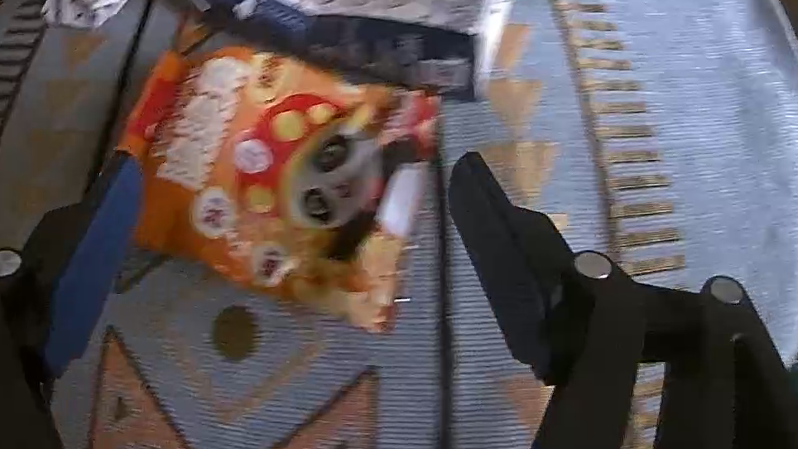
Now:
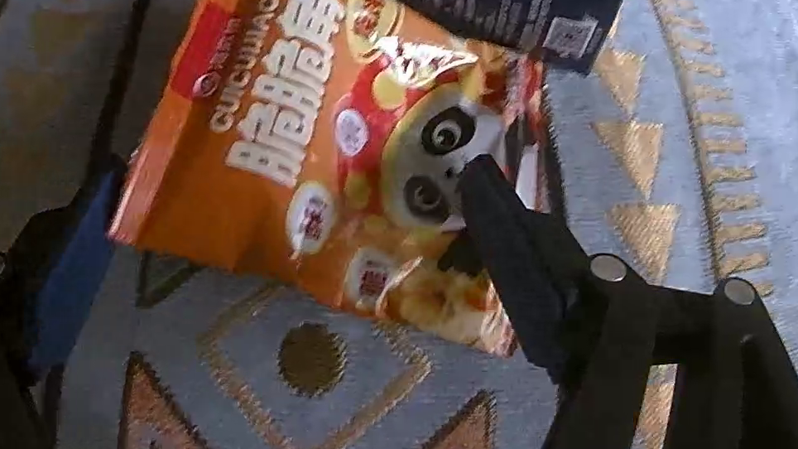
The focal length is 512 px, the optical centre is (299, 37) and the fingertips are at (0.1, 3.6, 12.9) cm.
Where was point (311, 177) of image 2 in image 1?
[213, 185]
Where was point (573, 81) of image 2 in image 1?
[467, 109]
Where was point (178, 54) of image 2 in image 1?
[136, 110]
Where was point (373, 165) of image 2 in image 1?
[275, 180]
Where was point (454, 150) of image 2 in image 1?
[337, 167]
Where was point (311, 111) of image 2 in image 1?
[215, 140]
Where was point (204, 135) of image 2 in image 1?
[146, 160]
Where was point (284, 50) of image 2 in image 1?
[197, 101]
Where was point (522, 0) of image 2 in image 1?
[397, 47]
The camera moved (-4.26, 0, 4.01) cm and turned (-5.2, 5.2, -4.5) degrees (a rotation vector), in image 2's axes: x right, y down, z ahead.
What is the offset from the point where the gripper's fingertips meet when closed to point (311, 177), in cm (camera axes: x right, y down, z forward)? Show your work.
In image 1: (213, 185)
Lens distortion: small
Corrected for the turn = (213, 185) rotated by (5.2, -5.2, 4.5) degrees = (157, 129)
Shift in x = 157 - 311 = -154 px
Pixels from centre = 157 - 299 = -142 px
Depth = (focal length · move right - pixels from centre · move ahead) / shift = (512 · (-4.26) - (-142) · 4.01) / (-154) = (-2181.12 - (-569.42)) / (-154) = -1611.7 / (-154) = 10.5 cm
Right of the camera = (x - centre x) · depth / focal length = (311 - 299) · 10.5 / 512 = 0.2 cm
Down from the camera = (y - centre y) · depth / focal length = (177 - 37) · 10.5 / 512 = 2.9 cm
From the fingertips = (right, down, depth) - fingertips = (0.2, 2.9, 10.5) - (0.1, 3.6, 12.9) = (0.1, -0.7, -2.4) cm
Would closing now pinch that exact spot? maybe
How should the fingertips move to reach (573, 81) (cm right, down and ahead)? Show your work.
In image 1: (467, 109)
Lens distortion: too large to triangulate
Depth ≈ 14.4 cm
Right of the camera ≈ 8.6 cm
Down from the camera ≈ 1.4 cm
From the fingertips = (right, down, depth) - fingertips = (8.6, 1.4, 14.4) - (0.1, 3.6, 12.9) = (8.5, -2.2, 1.5) cm
Would closing now pinch that exact spot? no
